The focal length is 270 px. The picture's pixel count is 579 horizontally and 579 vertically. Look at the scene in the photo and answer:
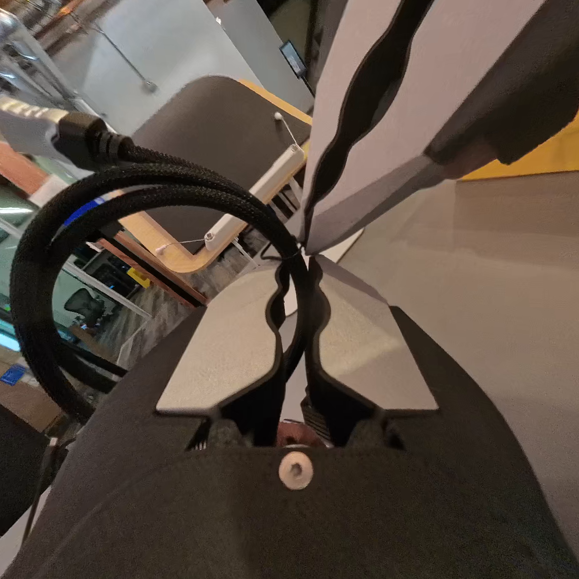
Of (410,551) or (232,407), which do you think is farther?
(232,407)

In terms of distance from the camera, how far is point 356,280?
0.347 feet

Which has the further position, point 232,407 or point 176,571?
point 232,407

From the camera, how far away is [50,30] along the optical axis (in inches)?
118.51

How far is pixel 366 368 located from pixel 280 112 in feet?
1.674

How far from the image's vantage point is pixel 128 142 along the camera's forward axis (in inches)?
3.58

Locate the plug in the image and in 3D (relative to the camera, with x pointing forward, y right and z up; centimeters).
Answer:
(24, 124), at (10.6, -10.1, 6.4)

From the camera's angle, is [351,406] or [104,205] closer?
[351,406]

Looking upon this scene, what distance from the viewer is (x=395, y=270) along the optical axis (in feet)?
1.195

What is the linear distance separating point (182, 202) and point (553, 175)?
395 millimetres

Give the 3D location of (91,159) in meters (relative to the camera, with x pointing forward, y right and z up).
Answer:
(0.093, -0.066, 0.044)

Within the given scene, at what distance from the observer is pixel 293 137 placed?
44.2 cm

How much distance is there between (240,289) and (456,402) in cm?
7.4

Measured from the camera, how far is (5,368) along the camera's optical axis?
2.909 meters

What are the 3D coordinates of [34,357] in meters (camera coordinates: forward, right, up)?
(0.102, -0.090, -0.023)

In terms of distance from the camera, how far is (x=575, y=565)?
0.042 meters

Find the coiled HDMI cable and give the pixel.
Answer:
(155, 183)

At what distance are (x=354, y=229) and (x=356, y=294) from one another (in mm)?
27

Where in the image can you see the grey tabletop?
[501, 307]

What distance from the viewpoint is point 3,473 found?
0.906 m
